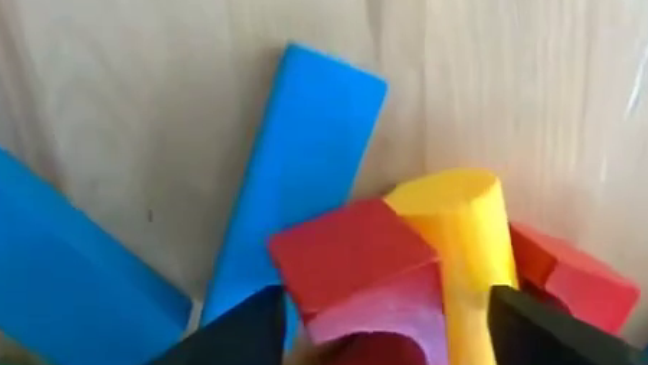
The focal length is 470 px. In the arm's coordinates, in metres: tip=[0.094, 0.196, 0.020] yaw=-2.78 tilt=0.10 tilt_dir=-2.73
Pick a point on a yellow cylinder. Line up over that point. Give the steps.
Yellow cylinder: pixel (465, 286)
Spot straight below the gripper: (393, 306)
Gap right in the image: about 0.017 m
Gap up in the image: about 0.004 m
Image right, in the arm's axes = (cos(yaw), sin(yaw)) = (cos(-2.78), sin(-2.78)) = (-0.935, -0.354)
Image up, in the arm's axes = (-sin(yaw), cos(yaw)) = (0.354, -0.935)
Move = gap right * image right + gap up * image up = 0.017 * (-0.935, -0.354) + 0.004 * (0.354, -0.935) = (-0.014, -0.010) m
Target = tip + move = (0.094, 0.196) + (-0.014, -0.010) = (0.080, 0.186) m
Distance to move = sqrt((-0.014)^2 + (-0.010)^2) = 0.017 m
Lined up already (within 0.02 m)? 0.017 < 0.02, so yes
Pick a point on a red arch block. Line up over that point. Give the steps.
Red arch block: pixel (372, 358)
Spot straight below the gripper: (393, 306)
Gap right in the image: about -0.002 m
Gap up in the image: about -0.025 m
Image right, in the arm's axes = (cos(yaw), sin(yaw)) = (cos(-2.78), sin(-2.78)) = (-0.935, -0.354)
Image up, in the arm's axes = (-sin(yaw), cos(yaw)) = (0.354, -0.935)
Move = gap right * image right + gap up * image up = -0.002 * (-0.935, -0.354) + (-0.025) * (0.354, -0.935) = (-0.007, 0.024) m
Target = tip + move = (0.094, 0.196) + (-0.007, 0.024) = (0.087, 0.220) m
Distance to move = sqrt((-0.007)^2 + 0.024^2) = 0.025 m
Lined up already (within 0.02 m)? 0.025 >= 0.02, so no
